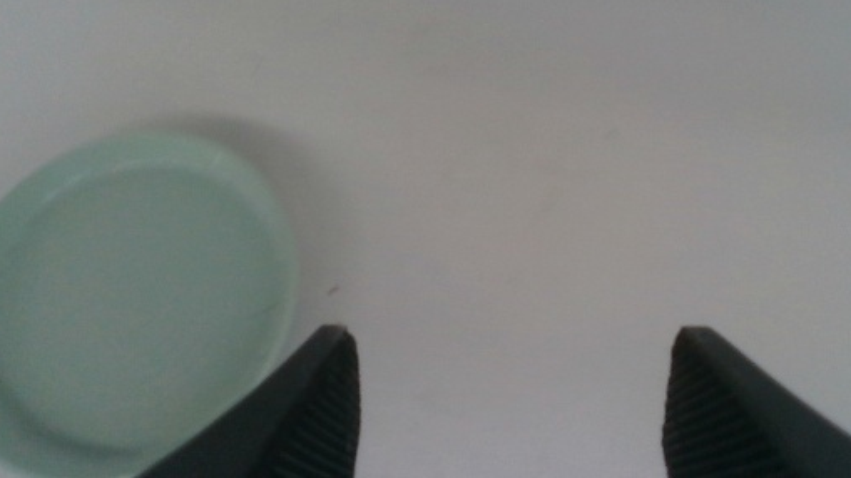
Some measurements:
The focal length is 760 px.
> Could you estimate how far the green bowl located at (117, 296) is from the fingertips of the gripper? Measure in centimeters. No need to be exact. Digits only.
38
